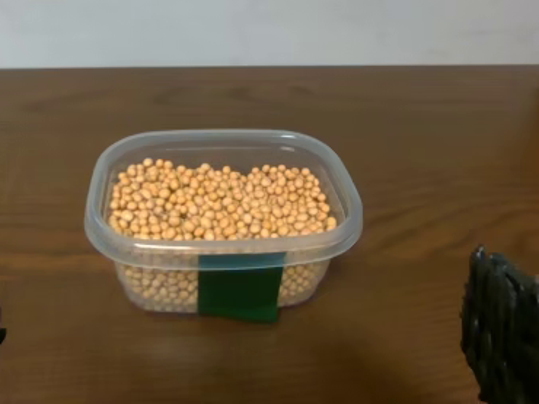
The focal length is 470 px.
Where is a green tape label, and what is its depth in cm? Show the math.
Location: (239, 292)
Endpoints: (198, 287), (278, 287)
Size in pixels = 278 - 198 = 80 px
True size: about 4.5 cm
Distance from the camera = focal length * true size / size in pixels = 470 * 4.5 / 80 = 26.4 cm
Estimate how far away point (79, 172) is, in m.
0.420
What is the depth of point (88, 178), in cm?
41.1
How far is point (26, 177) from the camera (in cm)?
41.2
